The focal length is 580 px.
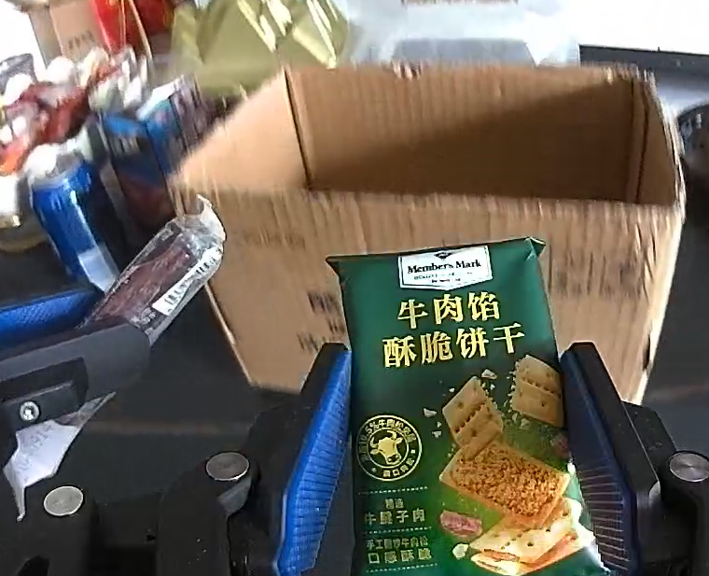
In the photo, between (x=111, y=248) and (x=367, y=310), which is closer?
(x=367, y=310)

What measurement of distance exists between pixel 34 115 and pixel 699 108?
2.181 ft

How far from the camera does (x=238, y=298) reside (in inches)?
11.69

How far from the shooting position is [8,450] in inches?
3.99

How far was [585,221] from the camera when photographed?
0.646 ft

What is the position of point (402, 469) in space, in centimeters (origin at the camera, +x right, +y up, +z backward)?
(0.8, -3.5, -10.8)

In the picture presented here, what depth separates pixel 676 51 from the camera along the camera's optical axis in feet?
3.622

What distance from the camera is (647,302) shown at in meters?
0.214

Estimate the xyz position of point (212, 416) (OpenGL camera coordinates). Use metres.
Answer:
(-0.092, -0.083, -0.354)

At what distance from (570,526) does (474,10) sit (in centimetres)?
41.8

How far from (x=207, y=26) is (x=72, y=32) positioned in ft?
6.462

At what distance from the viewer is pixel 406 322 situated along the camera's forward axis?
121mm

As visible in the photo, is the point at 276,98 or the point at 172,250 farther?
the point at 276,98

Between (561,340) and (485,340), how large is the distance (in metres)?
0.143

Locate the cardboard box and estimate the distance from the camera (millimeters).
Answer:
[450,214], 215 millimeters

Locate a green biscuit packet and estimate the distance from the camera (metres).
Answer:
(473,438), 0.108 metres

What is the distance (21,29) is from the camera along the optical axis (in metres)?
1.954

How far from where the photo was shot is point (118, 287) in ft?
0.467
